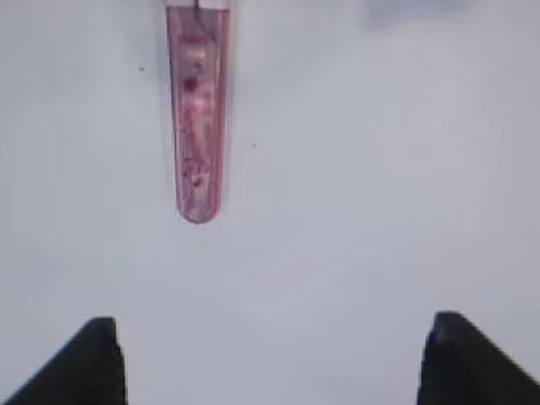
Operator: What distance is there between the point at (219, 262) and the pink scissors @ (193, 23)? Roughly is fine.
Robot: 3 in.
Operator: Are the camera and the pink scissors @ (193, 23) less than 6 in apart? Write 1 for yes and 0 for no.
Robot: 0
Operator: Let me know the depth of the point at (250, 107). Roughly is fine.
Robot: 9 in.
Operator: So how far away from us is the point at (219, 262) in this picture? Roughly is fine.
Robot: 10 in.
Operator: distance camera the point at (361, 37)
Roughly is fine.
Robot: 9 in.
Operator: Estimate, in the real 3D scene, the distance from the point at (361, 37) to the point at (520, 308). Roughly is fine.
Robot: 4 in.
